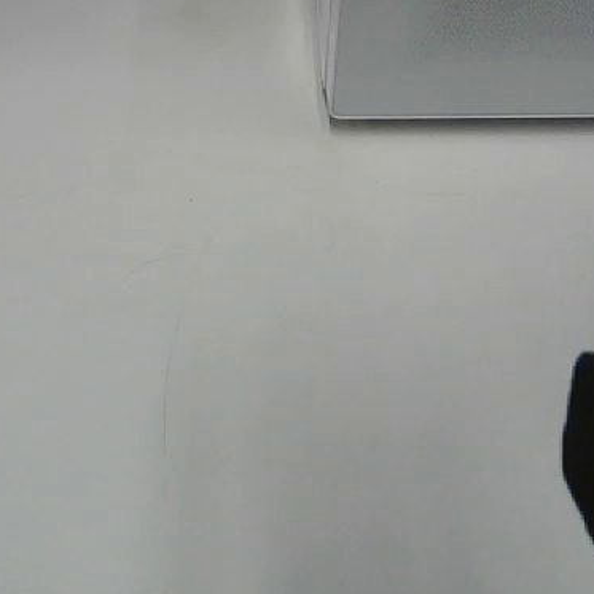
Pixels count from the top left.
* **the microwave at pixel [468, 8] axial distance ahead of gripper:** 38.8cm
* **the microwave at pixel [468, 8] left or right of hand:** Right
